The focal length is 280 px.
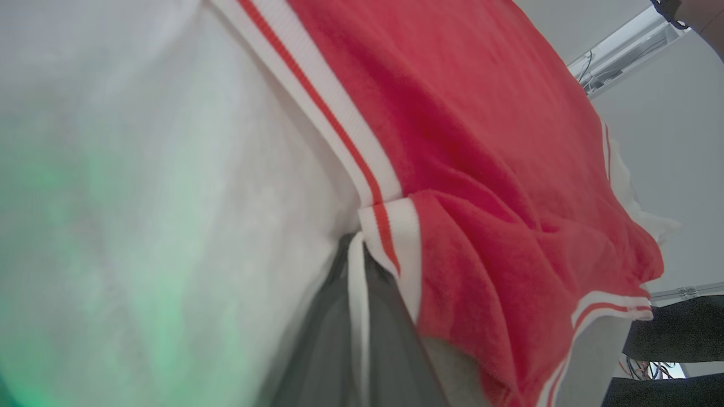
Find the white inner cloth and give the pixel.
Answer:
(142, 198)

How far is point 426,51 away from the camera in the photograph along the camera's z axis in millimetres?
137

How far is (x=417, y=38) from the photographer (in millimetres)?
136

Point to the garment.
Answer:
(481, 170)

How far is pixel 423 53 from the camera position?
0.136 m

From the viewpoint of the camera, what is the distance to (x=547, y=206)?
0.153 m
